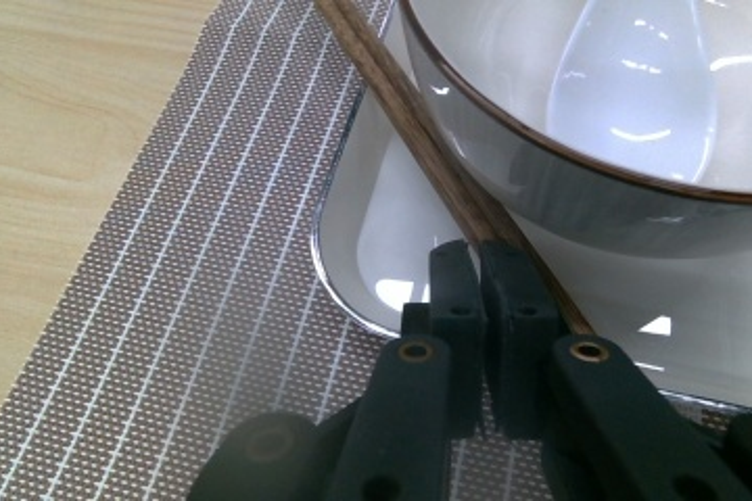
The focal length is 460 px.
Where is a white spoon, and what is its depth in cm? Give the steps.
Position in the image: (631, 88)
Edges: (561, 66), (713, 96)
Span in the image = √((713 − 561)² + (96 − 66)²) = 155 px
Real span ≈ 4.0 cm
Depth = focal length × real span / span in the image = 460 × 4.0 / 155 = 11.9 cm
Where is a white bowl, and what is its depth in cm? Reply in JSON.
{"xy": [577, 172], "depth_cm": 7.1}
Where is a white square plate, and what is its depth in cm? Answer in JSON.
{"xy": [383, 234], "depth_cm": 13.8}
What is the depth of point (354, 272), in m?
0.13
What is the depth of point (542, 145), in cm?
7.0
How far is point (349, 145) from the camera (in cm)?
15.1
